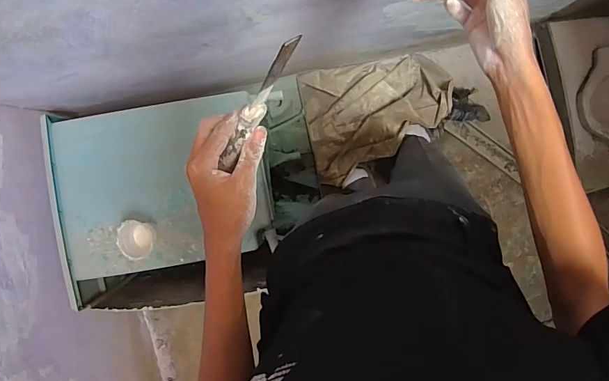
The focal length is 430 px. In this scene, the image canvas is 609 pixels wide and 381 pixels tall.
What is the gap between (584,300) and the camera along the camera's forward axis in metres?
0.327

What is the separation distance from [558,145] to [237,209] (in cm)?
31.8

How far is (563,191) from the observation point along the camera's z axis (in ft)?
1.165

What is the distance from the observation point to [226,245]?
0.431 meters

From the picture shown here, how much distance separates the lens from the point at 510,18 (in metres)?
0.321

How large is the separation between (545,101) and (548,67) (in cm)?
125.1

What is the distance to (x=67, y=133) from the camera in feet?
3.384

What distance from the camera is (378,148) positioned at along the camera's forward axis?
1.450 metres

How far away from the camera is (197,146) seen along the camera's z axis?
0.430 meters

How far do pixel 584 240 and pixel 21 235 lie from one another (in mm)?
1232

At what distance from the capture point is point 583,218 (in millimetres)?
353

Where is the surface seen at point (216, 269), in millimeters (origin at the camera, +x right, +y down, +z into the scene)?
(-89, 83, 433)

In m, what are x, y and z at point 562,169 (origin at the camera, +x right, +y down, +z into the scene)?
(0.245, -0.012, 0.351)

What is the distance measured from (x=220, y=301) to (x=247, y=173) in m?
0.137

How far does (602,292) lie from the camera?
33.3cm

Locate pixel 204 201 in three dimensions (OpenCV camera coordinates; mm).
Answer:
(-100, 12, 424)
